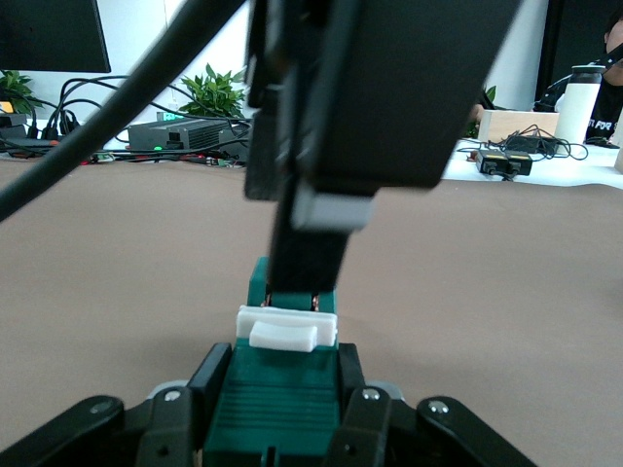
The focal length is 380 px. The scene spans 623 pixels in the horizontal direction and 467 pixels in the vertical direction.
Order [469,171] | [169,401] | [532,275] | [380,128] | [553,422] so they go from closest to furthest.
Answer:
[380,128] < [169,401] < [553,422] < [532,275] < [469,171]

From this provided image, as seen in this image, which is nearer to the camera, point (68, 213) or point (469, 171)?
point (68, 213)

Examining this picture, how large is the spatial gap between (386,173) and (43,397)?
181 millimetres

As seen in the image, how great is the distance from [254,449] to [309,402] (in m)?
0.024

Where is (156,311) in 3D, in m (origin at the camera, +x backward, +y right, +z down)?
(-0.234, -0.098, 0.046)

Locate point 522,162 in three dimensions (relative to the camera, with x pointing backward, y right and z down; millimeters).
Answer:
(-715, 397, -143)

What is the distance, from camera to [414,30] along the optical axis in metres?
0.072

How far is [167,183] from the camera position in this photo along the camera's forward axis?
1.722 ft

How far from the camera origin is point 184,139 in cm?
69.3

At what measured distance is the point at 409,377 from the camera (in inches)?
7.35

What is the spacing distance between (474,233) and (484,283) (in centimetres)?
11.5

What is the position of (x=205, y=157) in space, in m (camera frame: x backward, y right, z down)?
(-0.657, -0.189, -0.141)

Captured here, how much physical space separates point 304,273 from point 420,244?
247 mm

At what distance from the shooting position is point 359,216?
0.098 meters

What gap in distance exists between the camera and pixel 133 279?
270 millimetres

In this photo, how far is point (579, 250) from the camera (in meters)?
0.349

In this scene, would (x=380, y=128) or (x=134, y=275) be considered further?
(x=134, y=275)

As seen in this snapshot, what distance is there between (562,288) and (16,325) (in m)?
0.362

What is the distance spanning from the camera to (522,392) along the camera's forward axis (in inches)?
7.07

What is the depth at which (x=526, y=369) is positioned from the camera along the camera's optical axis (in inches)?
7.68

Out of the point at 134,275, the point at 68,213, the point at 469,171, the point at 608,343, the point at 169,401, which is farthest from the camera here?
the point at 469,171

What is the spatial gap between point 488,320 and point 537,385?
0.056 metres

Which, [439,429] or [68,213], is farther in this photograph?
[68,213]
